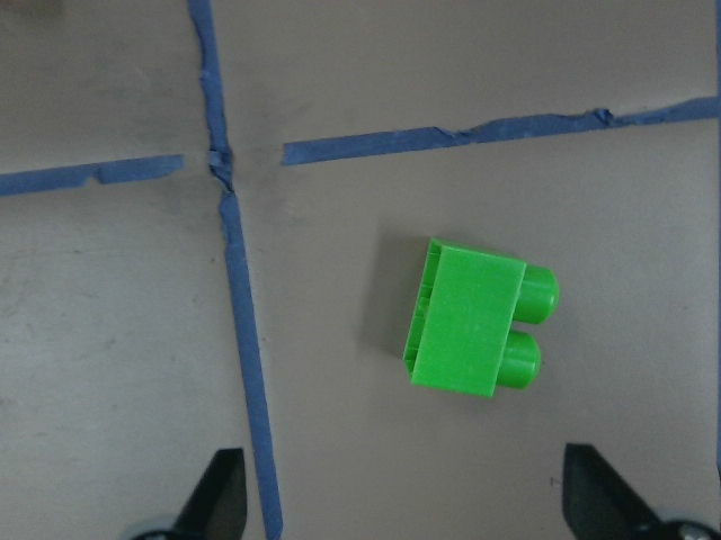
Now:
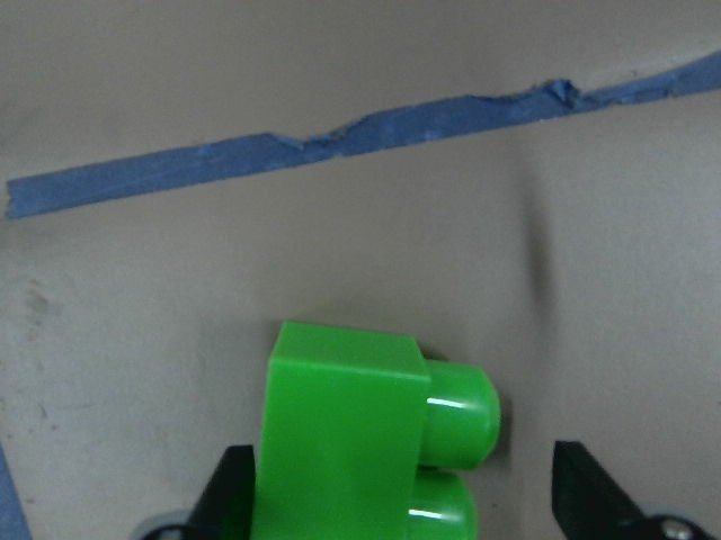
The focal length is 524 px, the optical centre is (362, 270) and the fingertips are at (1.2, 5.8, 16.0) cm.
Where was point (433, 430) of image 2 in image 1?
[522, 298]
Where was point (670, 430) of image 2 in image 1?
[654, 322]
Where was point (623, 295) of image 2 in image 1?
[630, 236]
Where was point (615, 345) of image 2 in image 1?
[624, 267]
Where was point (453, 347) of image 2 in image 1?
[529, 259]
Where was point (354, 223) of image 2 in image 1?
[479, 182]
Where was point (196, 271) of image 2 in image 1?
[385, 203]
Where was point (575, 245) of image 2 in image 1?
[603, 204]
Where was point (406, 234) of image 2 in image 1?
[507, 191]
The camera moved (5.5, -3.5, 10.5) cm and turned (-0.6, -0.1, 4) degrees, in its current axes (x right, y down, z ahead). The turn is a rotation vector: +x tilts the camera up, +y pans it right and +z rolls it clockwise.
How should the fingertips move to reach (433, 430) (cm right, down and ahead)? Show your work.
In image 1: (522, 298)
Lens distortion: small
Without the rotation = (522, 298) rotated by (0.6, 0.1, -4) degrees = (524, 281)
Parallax in y = 281 - 430 = -149 px
Pixels from centre = 281 - 270 = 11 px
Depth = (focal length * move down - pixels from centre * move ahead) / parallax = (524 * (-3.5) - 11 * 10.5) / (-149) = (-1834 - 115.5) / (-149) = -1949.5 / (-149) = 13.1 cm
Right of the camera = (x - centre x) * depth / focal length = (433 - 362) * 13.1 / 524 = 1.8 cm
Down from the camera = (y - centre y) * depth / focal length = (430 - 270) * 13.1 / 524 = 4.0 cm
Offset = (right, down, depth) - fingertips = (1.8, 4.0, 13.1) - (1.2, 5.8, 16.0) = (0.6, -1.8, -2.9) cm
Between the fingers? no
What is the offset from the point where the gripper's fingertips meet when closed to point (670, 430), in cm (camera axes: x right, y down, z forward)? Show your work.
In image 1: (654, 322)
Lens distortion: small
Without the rotation = (654, 322) rotated by (0.6, 0.1, -4) degrees = (658, 296)
Parallax in y = 296 - 430 = -134 px
Pixels from centre = 296 - 270 = 26 px
Depth = (focal length * move down - pixels from centre * move ahead) / parallax = (524 * (-3.5) - 26 * 10.5) / (-134) = (-1834 - 273) / (-134) = -2107 / (-134) = 15.7 cm
Right of the camera = (x - centre x) * depth / focal length = (670 - 362) * 15.7 / 524 = 9.2 cm
Down from the camera = (y - centre y) * depth / focal length = (430 - 270) * 15.7 / 524 = 4.8 cm
Offset = (right, down, depth) - fingertips = (9.2, 4.8, 15.7) - (1.2, 5.8, 16.0) = (8.0, -1.0, -0.3) cm
Between the fingers? no
